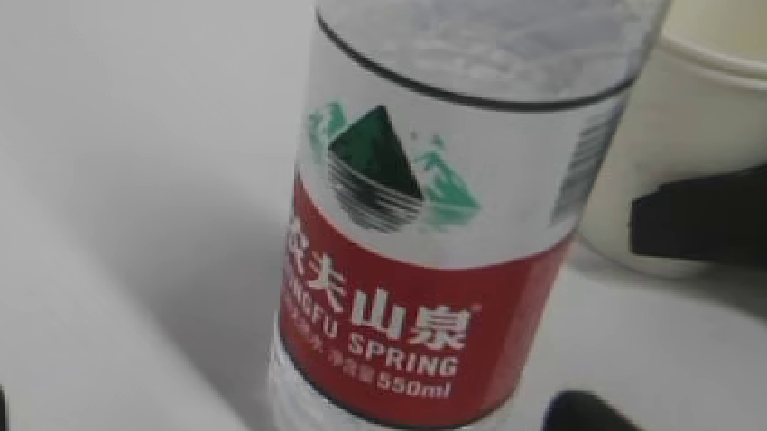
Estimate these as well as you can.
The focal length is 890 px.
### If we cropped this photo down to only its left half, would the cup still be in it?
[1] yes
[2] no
2

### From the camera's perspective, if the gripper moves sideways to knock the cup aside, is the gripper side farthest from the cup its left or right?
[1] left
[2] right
1

